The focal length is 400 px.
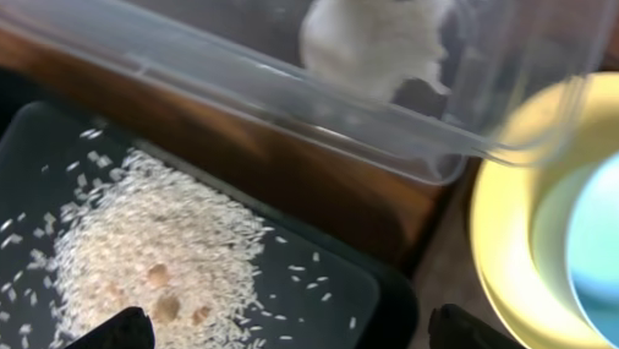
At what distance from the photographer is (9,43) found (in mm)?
235

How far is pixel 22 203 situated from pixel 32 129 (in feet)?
0.149

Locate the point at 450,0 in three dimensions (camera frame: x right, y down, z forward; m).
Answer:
(0.085, -0.105, 0.248)

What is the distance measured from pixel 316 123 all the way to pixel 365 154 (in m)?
0.037

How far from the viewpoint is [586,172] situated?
0.830 feet

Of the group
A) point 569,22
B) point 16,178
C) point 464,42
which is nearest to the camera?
point 569,22

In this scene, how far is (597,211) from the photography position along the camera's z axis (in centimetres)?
26.8

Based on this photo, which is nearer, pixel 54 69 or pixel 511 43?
pixel 54 69

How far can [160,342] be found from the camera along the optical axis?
23.0cm

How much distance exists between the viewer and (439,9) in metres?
0.242

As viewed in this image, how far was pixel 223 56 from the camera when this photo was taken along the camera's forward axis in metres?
0.151

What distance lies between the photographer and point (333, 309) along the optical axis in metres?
0.246

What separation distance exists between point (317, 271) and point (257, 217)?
0.050m

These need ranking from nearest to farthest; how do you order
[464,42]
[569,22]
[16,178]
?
[569,22] → [16,178] → [464,42]

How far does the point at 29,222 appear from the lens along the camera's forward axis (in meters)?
0.227

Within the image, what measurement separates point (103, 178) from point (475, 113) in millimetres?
234

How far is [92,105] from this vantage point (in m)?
0.239

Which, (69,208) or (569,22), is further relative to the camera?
(69,208)

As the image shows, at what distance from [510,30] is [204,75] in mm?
199

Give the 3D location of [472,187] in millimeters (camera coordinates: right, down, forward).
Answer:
(104, 9, 259)

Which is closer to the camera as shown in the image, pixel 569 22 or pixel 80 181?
pixel 569 22

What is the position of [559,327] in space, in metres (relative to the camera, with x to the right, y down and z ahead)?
(0.161, 0.099, 0.260)

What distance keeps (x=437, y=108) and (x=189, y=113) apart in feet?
0.513
